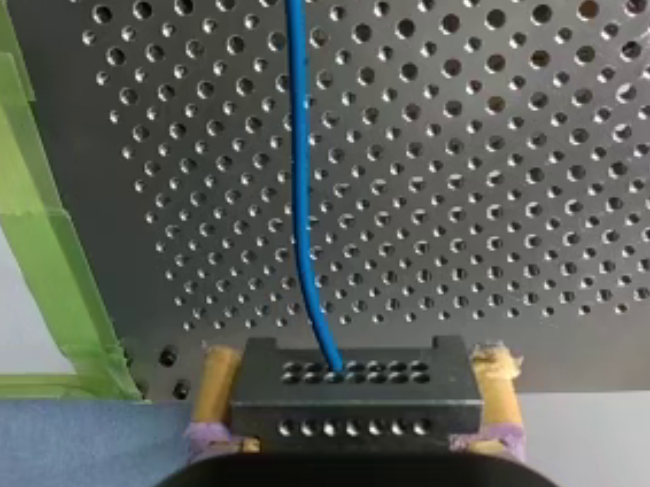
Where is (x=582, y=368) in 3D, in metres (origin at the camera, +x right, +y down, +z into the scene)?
(0.158, 0.077, 0.416)

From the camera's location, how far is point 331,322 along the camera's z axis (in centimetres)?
41.9

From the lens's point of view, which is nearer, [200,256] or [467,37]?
[467,37]

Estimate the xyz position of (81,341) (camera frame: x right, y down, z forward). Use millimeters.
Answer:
(-156, 63, 448)

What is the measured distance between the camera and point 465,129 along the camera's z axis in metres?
0.340

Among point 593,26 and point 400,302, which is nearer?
point 593,26

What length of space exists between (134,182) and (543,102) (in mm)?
215

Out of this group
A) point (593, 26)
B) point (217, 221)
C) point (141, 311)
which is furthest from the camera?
point (141, 311)

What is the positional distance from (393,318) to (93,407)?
0.778 ft

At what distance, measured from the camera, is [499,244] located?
379 mm

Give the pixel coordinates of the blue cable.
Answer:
(302, 150)

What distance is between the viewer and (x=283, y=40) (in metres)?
0.329

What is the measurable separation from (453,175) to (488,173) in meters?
0.018

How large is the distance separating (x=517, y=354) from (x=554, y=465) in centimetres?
11.9

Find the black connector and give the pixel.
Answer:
(354, 393)

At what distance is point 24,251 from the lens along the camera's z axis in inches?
16.15

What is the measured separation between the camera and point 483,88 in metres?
0.328

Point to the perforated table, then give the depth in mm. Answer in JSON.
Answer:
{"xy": [570, 173], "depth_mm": 352}

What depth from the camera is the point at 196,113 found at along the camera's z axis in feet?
1.152

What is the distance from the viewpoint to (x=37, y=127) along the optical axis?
14.35 inches
